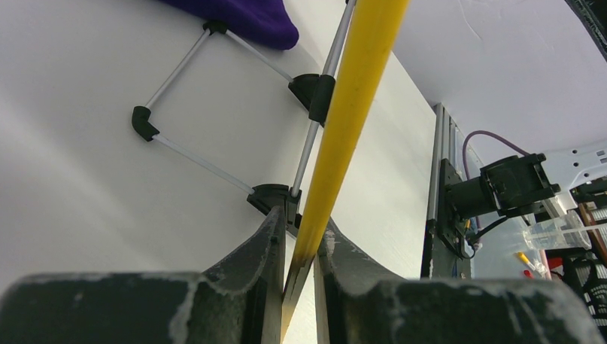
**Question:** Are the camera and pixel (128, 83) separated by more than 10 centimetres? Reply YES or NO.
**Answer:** YES

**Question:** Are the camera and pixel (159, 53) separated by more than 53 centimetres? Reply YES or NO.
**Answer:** NO

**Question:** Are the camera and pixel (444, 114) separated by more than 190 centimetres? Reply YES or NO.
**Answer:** NO

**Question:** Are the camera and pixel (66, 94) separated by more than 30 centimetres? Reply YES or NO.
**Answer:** NO

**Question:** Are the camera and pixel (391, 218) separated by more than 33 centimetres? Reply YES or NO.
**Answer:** YES

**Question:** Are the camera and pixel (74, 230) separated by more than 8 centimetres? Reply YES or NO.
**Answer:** YES

